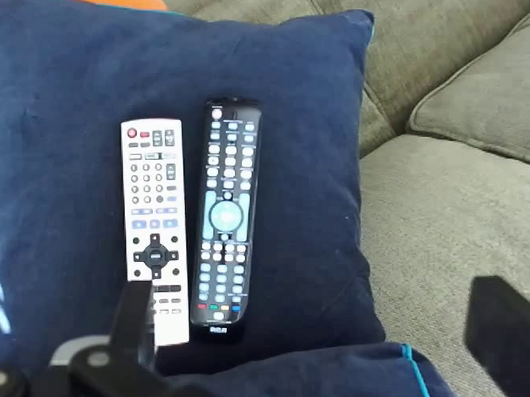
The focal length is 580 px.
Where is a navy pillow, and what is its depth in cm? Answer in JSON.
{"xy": [49, 133], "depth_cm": 49.8}
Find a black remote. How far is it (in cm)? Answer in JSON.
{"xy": [226, 251], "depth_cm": 48.1}
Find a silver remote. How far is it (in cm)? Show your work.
Pixel: (154, 196)
Edge pixels: (150, 118), (159, 347)
Apparent span = √((159 − 150)² + (347 − 118)²) = 229 px
Real span ≈ 19.1 cm
Depth = focal length × real span / apparent span = 580 × 19.1 / 229 = 48.4 cm
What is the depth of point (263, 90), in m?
0.523
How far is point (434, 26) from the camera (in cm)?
98.0
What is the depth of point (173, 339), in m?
0.494
